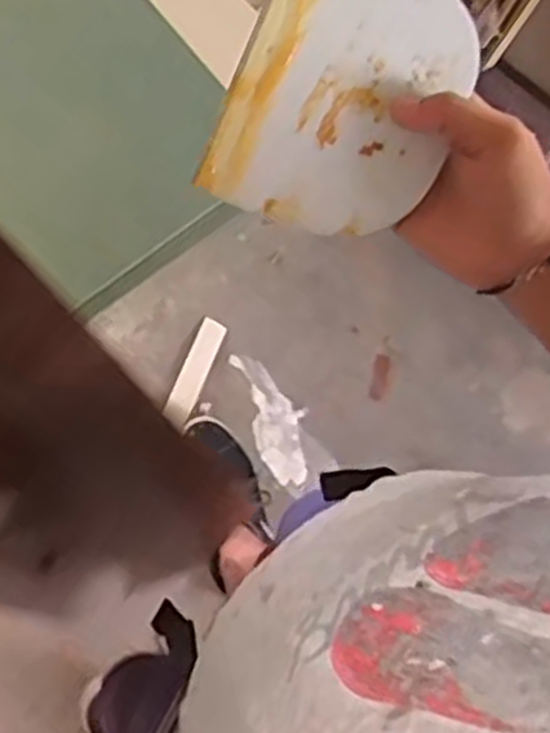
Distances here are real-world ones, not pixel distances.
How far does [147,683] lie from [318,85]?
0.531 m

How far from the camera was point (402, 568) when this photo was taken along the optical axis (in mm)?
381

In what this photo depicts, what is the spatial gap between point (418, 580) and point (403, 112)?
22.2cm

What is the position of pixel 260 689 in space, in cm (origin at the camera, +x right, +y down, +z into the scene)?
(-0.8, 12.1, 36.9)

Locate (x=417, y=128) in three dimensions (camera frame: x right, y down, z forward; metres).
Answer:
(0.072, -0.123, 0.445)

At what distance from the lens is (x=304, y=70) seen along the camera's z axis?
0.425 m

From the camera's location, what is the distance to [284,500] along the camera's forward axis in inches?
56.26

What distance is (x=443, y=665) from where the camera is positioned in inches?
11.81

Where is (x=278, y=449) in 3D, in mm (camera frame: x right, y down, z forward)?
(0, 123, 1448)

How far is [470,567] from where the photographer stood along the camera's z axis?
354mm

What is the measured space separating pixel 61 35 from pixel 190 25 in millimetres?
101

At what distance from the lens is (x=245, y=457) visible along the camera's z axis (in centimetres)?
142.2

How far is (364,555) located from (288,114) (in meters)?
0.209

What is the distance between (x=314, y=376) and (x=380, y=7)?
3.583 ft

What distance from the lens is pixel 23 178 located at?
2.072ft

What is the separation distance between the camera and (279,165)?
438 mm

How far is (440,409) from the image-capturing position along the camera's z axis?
1497 mm
